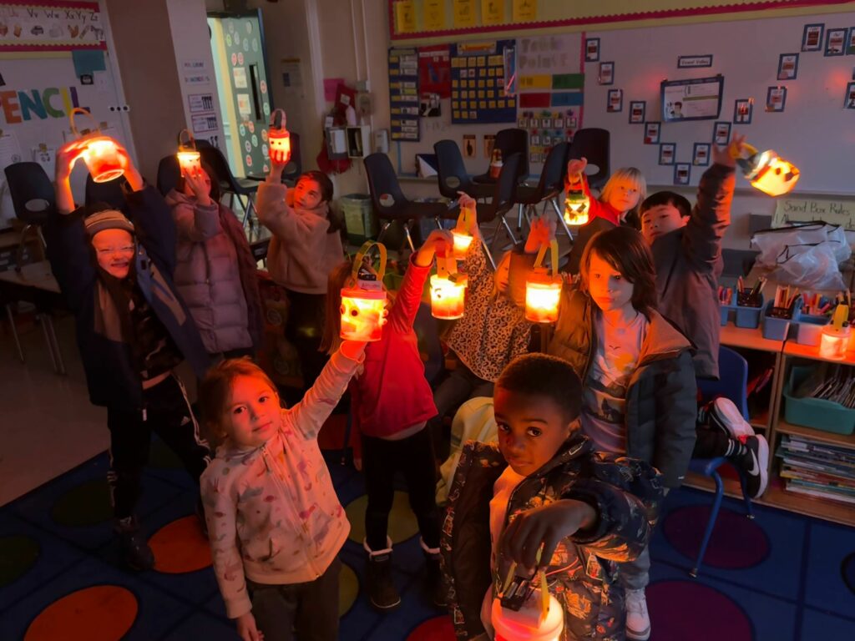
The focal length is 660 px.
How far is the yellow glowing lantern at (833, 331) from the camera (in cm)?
275.6
